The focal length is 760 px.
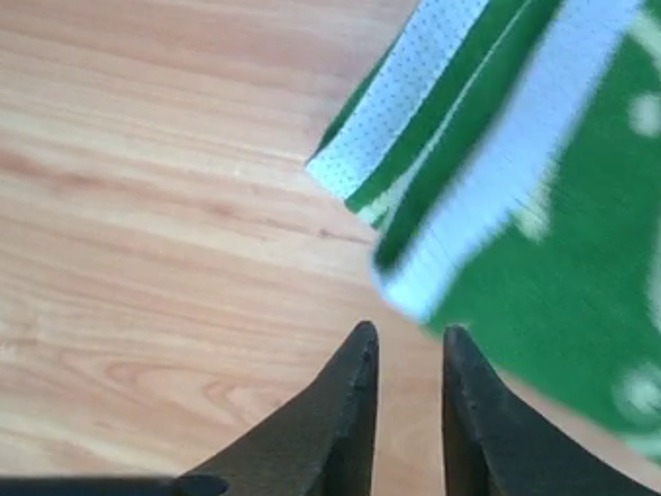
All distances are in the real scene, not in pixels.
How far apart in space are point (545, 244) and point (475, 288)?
1.03 inches

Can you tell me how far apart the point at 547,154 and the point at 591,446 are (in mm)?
121

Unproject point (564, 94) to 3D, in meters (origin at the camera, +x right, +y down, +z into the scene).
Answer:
(0.067, -0.044, 0.212)

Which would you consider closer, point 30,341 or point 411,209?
point 411,209

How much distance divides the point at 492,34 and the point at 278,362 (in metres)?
0.152

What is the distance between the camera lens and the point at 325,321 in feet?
0.936

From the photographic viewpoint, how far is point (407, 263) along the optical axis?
0.769 feet

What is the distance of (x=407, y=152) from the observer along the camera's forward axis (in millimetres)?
231

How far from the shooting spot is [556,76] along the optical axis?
0.687 feet

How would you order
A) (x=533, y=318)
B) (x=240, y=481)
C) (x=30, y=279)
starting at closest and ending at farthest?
1. (x=240, y=481)
2. (x=533, y=318)
3. (x=30, y=279)

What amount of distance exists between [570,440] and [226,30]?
0.630 feet

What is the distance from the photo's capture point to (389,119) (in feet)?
0.738

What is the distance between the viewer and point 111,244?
0.295 metres

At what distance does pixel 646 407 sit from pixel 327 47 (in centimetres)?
15.7

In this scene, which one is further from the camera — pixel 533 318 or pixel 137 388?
pixel 137 388

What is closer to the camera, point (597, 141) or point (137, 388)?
point (597, 141)

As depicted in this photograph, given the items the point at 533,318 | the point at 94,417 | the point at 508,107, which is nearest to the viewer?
the point at 508,107

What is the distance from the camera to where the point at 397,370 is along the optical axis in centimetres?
28.6

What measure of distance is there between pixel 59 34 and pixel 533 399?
0.207 metres

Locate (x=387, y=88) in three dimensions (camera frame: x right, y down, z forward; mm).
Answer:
(17, -47, 221)

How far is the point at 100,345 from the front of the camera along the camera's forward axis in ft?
1.049

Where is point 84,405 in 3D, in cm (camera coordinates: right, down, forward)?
(-10.4, 6.7, 33.8)

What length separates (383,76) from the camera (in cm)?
22.0
